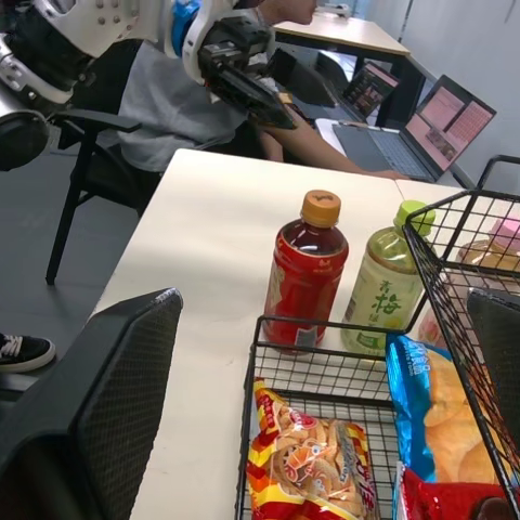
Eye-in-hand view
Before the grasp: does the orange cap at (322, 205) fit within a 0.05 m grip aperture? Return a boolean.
true
